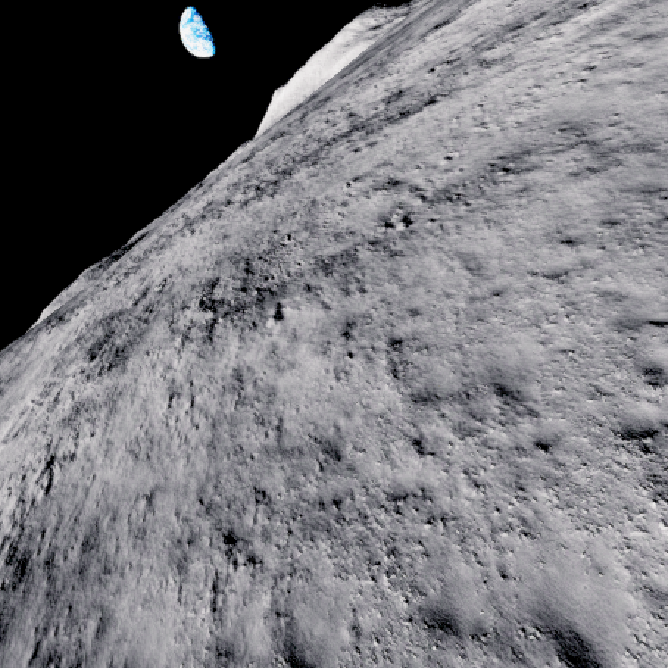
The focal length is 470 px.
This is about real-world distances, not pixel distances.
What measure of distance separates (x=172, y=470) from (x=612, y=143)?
15.3m

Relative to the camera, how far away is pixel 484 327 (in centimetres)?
1048

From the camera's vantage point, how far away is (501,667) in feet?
20.9

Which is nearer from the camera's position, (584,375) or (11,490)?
(584,375)

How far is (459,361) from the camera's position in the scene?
33.7ft

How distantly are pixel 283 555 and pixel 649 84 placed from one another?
1543 centimetres

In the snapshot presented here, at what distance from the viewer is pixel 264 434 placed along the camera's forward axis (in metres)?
12.7

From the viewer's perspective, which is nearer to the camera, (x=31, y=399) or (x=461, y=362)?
(x=461, y=362)

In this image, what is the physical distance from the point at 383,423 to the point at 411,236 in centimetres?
723

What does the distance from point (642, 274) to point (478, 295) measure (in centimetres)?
345

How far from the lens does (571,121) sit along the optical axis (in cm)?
1385

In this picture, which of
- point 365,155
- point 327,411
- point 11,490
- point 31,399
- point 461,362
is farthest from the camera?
point 31,399

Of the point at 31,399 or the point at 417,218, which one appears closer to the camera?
the point at 417,218

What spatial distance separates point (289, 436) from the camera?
39.6 feet

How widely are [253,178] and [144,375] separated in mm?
28080

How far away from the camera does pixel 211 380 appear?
16.9 m

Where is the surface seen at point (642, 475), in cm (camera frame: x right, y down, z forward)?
(437, 197, 675)

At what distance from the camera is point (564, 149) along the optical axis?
13.1 meters

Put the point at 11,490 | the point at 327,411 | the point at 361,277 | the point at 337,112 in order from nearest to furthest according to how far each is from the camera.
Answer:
the point at 327,411 < the point at 361,277 < the point at 11,490 < the point at 337,112

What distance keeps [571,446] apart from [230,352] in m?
12.6

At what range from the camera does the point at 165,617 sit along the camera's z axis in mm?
10416

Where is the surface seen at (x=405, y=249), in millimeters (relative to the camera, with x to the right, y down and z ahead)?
(2311, -2781, 14895)

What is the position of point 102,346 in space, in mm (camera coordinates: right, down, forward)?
(-15248, 650, 31733)
